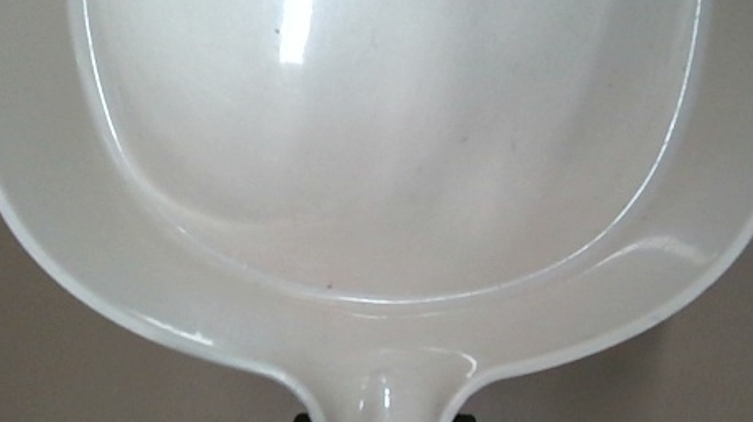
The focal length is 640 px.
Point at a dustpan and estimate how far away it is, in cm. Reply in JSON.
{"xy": [387, 128], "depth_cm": 21.3}
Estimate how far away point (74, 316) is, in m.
0.358
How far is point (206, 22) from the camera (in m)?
0.212
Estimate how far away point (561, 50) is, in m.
0.213
